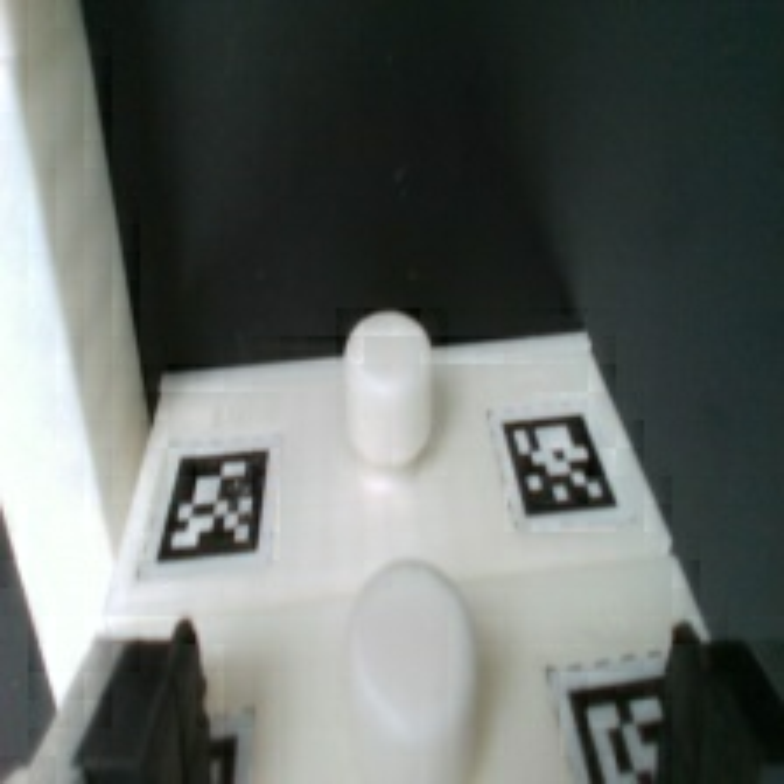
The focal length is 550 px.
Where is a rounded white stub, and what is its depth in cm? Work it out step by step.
Position in the image: (386, 355)
Endpoints: (348, 390), (428, 390)
Apparent size = 428 − 348 = 80 px
Real size ≈ 1.7 cm
Distance from the camera = focal length × real size ÷ apparent size = 550 × 1.7 ÷ 80 = 11.7 cm
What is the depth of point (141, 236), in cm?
13.0
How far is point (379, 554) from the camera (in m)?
0.112
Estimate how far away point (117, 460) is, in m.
0.127
